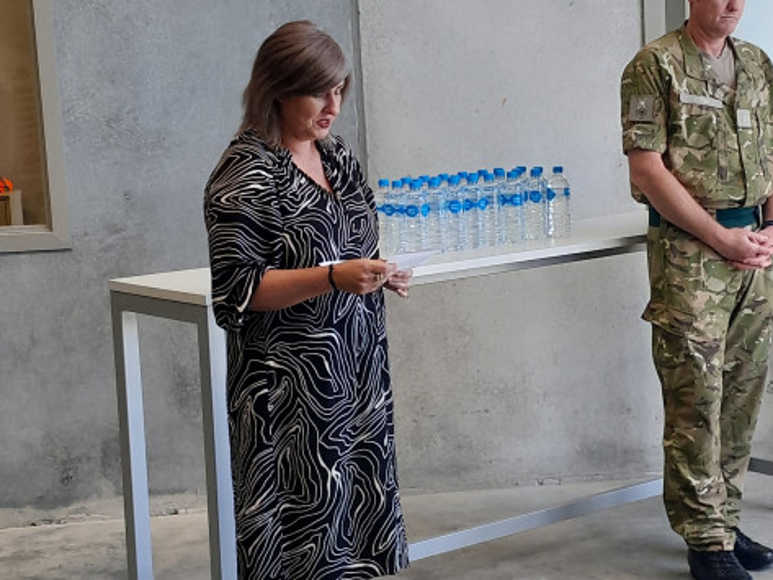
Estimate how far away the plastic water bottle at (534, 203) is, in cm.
378.5
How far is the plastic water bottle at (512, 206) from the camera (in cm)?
373.6
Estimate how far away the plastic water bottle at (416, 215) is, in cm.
356.6
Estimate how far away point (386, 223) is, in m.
3.557
